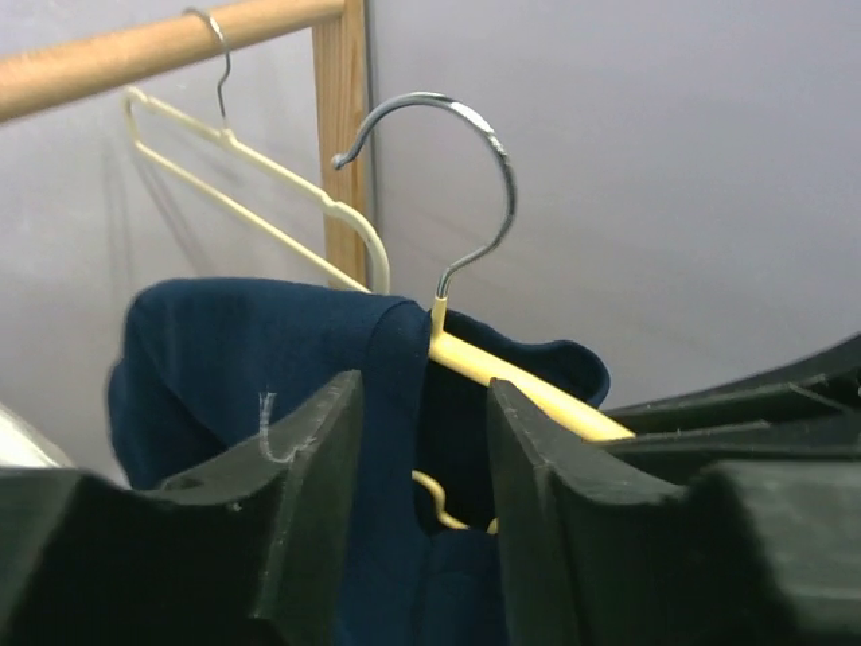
If the gripper moves 2.5 cm in the direction it points, is it still short of the navy garment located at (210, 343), or not? Format: JSON
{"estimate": true}
L/R offset to the navy garment from the tips? Report lengths in centimetres. Format: JSON Use signs: + is right.
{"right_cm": -8.1}
